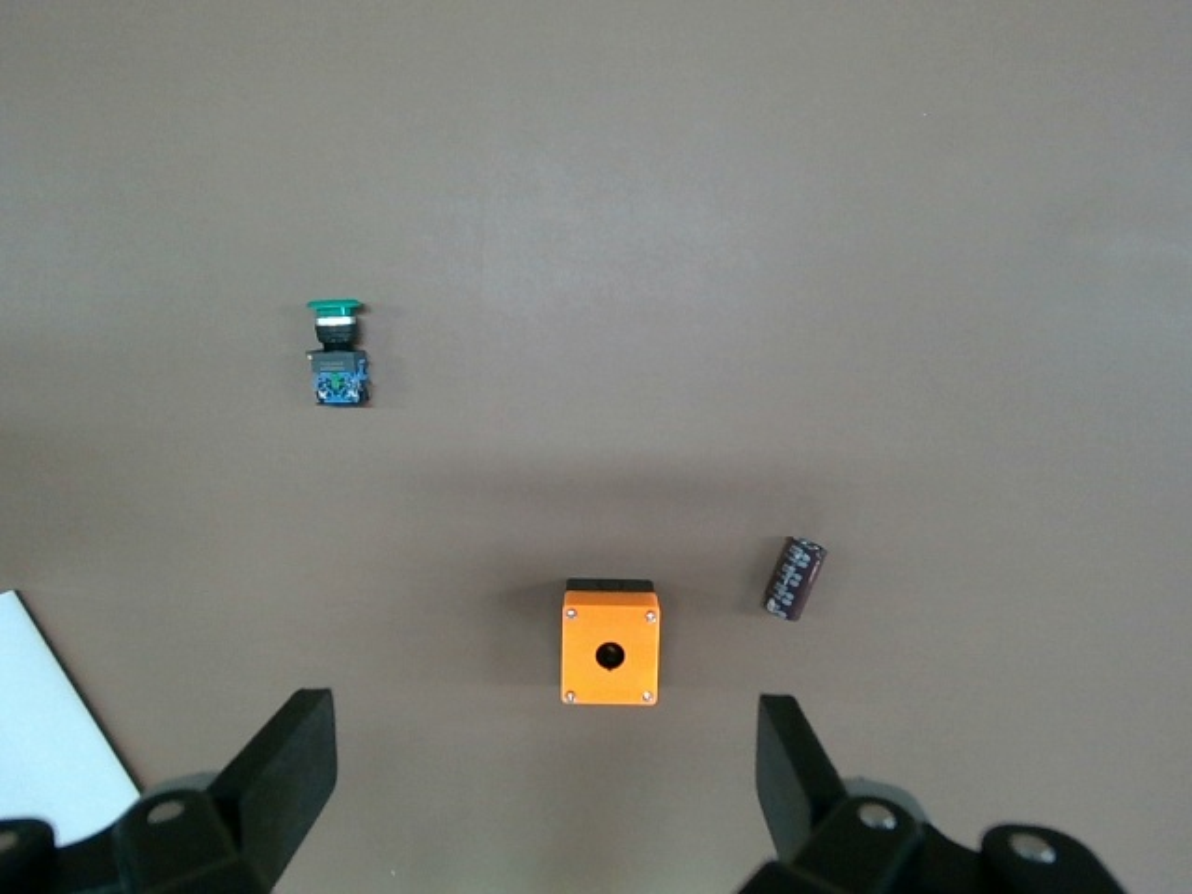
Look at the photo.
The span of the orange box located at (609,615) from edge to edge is 0.072 meters.
